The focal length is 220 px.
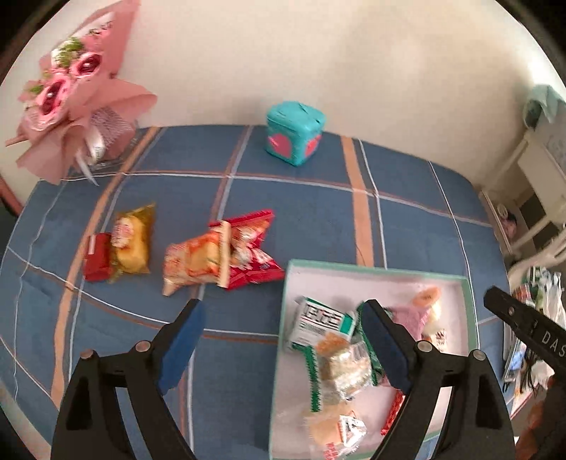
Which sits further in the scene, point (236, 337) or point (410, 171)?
point (410, 171)

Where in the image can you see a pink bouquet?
[71,117]

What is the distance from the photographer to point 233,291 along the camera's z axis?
241 mm

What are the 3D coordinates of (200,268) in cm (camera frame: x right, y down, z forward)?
(-7.8, 2.4, 19.8)

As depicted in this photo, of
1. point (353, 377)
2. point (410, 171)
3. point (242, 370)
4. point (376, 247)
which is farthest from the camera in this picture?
point (410, 171)

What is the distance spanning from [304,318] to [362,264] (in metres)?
0.116

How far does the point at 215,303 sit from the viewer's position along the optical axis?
0.232 metres

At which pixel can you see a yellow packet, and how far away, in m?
(131,244), 0.217 m

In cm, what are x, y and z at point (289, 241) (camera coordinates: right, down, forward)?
(1.0, -0.1, 27.6)

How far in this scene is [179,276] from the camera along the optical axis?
0.208 m

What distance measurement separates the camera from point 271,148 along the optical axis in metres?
0.343

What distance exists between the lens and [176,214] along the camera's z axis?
10.93 inches

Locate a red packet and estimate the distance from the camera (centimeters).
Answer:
(255, 248), 23.3 centimeters

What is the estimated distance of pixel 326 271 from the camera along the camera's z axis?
0.818 ft

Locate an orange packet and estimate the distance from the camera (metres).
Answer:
(193, 262), 0.203 metres

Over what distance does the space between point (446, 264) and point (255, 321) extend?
31.3 centimetres

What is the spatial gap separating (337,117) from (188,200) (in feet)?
1.067

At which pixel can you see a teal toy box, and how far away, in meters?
[293,133], 0.292 meters

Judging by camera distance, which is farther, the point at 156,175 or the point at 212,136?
the point at 212,136

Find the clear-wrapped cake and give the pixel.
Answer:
(346, 372)

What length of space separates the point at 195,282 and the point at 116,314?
5.01 inches

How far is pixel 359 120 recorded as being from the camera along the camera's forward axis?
0.375 meters

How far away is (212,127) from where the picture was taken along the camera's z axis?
0.387m
